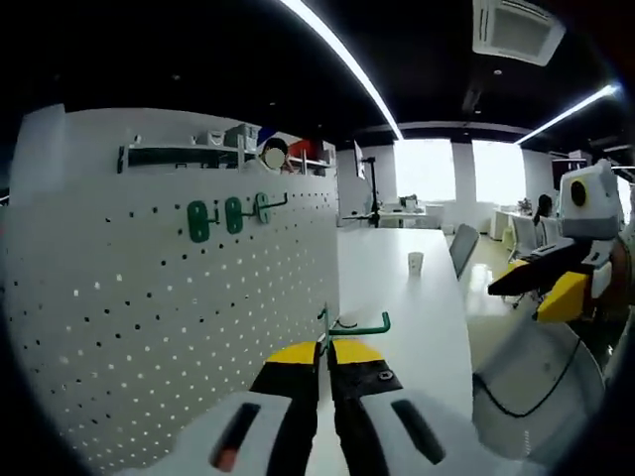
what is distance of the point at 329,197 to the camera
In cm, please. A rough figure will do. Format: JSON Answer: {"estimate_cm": 47}
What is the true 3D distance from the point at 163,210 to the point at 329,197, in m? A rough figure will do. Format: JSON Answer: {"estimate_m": 0.36}
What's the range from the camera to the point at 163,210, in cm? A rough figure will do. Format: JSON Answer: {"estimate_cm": 16}
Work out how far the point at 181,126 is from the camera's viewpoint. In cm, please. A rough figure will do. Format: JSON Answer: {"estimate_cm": 209}
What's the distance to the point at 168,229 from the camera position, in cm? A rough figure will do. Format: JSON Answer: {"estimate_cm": 17}
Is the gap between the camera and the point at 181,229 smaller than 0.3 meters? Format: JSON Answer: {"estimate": true}
